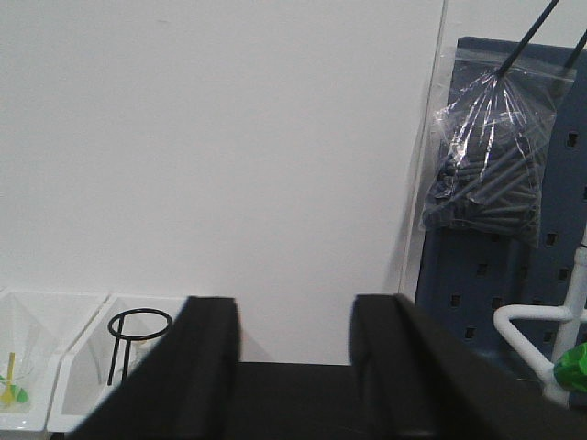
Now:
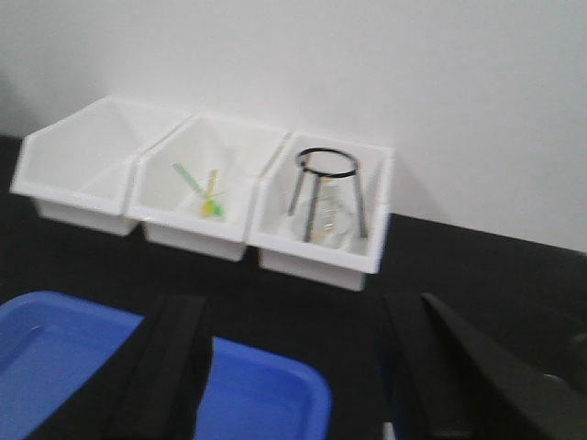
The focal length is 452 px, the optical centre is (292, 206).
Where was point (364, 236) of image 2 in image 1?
hidden
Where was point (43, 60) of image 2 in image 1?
out of view
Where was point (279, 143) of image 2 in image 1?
[92, 310]
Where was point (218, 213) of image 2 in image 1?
[22, 399]
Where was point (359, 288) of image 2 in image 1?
out of view
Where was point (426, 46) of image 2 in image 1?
[222, 208]
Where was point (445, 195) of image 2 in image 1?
[264, 334]
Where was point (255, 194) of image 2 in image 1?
[58, 373]
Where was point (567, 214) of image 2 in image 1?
hidden
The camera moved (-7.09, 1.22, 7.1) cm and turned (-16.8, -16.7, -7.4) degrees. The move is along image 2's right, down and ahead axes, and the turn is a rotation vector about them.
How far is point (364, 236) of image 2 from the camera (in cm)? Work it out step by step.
Match in image 1: hidden, so can't triangulate
Depth ≈ 64.0 cm
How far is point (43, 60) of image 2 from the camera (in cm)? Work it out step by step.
Match in image 1: out of view, so can't triangulate
Depth ≈ 76.1 cm
